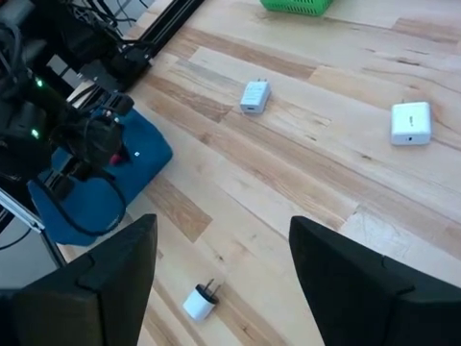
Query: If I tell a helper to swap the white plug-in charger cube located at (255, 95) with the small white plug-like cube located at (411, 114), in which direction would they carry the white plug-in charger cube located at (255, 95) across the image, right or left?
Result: Right
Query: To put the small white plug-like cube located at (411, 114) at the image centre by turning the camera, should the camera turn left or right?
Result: Right
